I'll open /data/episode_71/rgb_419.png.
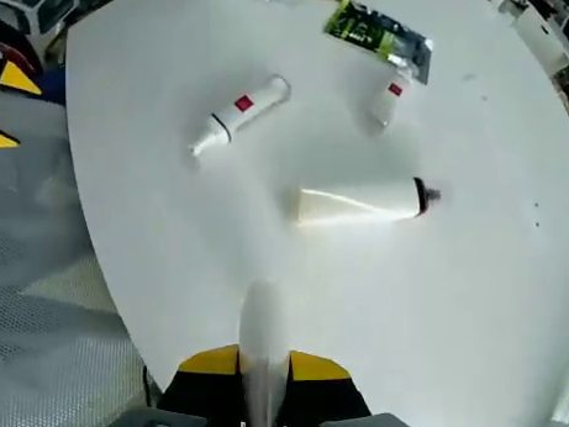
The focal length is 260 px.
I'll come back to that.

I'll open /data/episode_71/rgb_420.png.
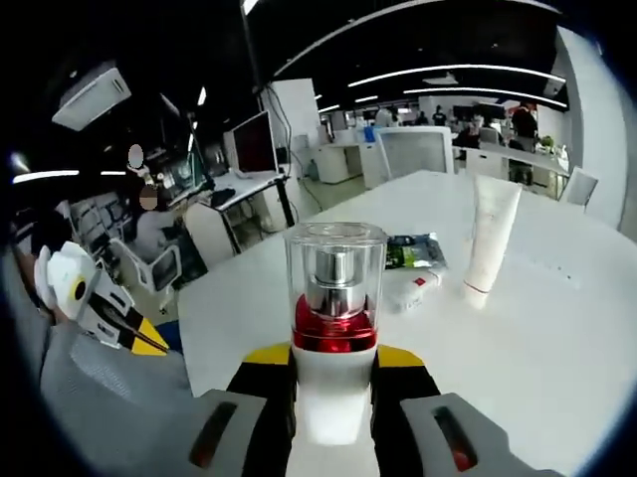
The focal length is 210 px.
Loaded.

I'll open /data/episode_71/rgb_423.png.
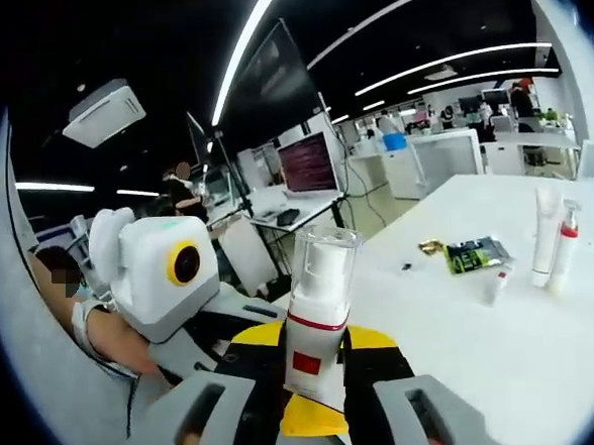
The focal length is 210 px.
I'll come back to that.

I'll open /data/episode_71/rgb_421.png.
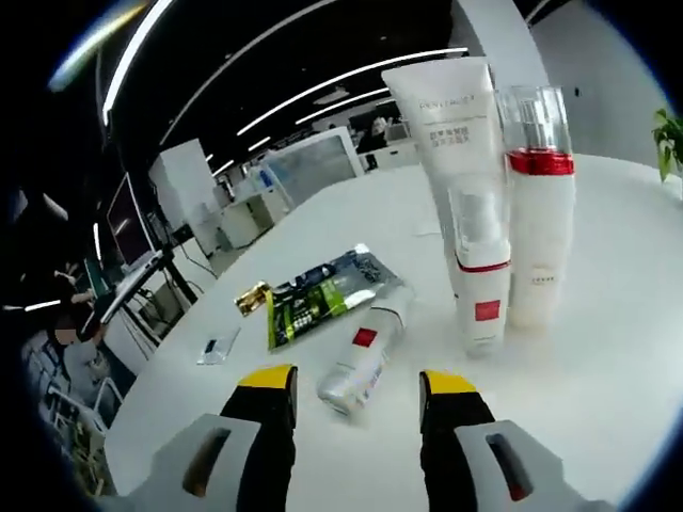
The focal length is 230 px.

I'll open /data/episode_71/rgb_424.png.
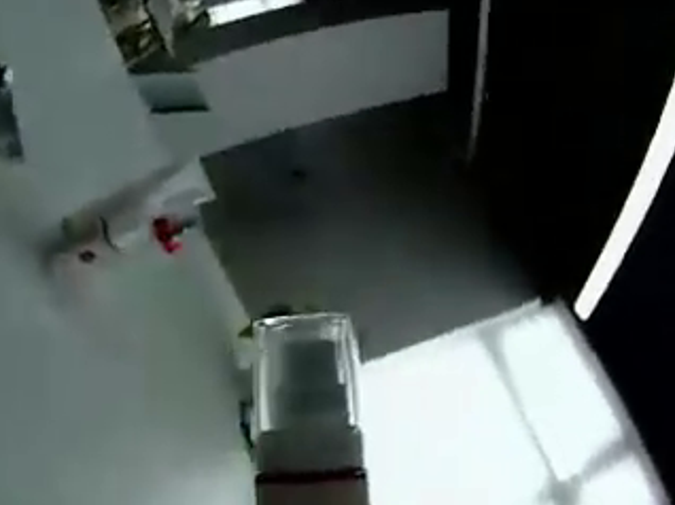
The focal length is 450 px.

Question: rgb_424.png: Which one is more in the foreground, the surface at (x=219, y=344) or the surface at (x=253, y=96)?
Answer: The surface at (x=219, y=344)

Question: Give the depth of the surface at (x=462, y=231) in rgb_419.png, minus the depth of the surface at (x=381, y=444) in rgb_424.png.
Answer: -2119 mm

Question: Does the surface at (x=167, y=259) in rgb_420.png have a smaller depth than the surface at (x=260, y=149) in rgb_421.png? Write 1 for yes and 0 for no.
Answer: 1

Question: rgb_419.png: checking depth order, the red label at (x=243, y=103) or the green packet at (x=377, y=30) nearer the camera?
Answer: The red label

